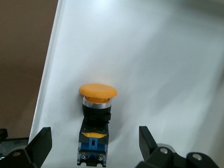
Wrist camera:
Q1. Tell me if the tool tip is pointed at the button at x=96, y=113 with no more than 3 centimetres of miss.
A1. yes

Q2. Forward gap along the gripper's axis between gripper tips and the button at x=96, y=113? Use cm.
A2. 0.7 centimetres

